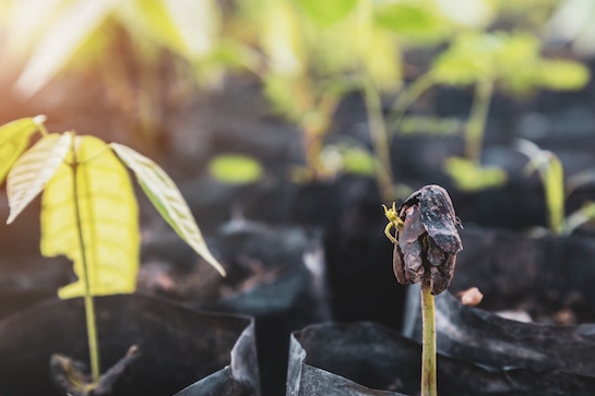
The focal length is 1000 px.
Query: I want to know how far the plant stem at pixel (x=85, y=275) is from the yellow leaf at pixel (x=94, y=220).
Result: 3.6 cm.
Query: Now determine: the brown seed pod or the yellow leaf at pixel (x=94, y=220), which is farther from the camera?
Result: The yellow leaf.
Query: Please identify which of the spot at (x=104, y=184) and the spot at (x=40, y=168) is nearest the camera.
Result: The spot at (x=40, y=168).
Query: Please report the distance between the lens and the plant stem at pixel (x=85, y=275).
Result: 30.5 cm.
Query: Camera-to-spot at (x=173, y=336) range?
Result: 33.3 cm.
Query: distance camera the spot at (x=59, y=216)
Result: 33.6 cm.
